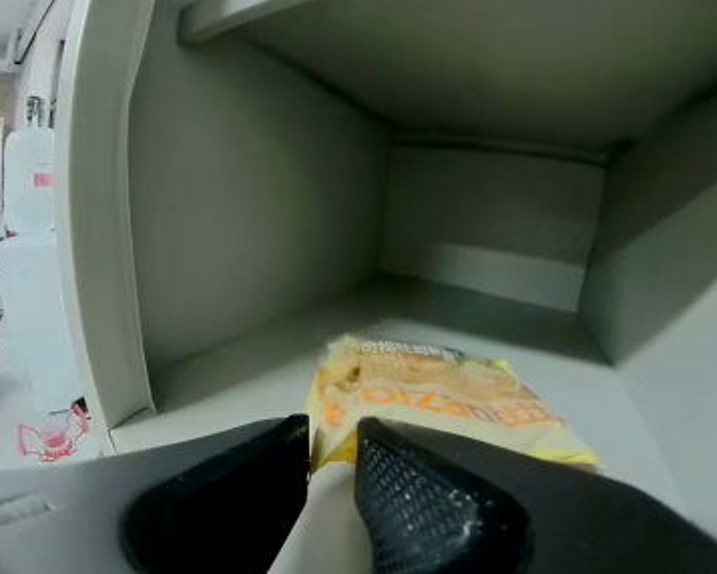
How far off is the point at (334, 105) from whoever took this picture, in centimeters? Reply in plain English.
In camera coordinates, the point at (334, 105) has a depth of 26.5 cm.

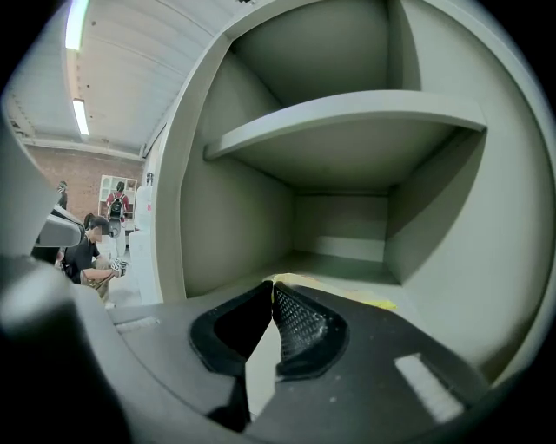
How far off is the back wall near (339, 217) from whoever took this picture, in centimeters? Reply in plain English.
In camera coordinates, the back wall near (339, 217) has a depth of 38.9 cm.

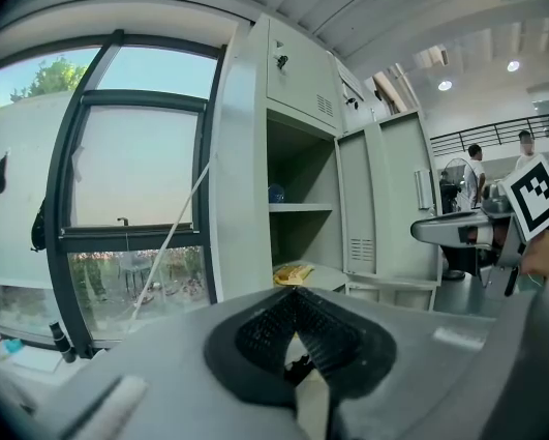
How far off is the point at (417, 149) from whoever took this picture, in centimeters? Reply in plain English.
In camera coordinates, the point at (417, 149) has a depth of 25.0 cm.

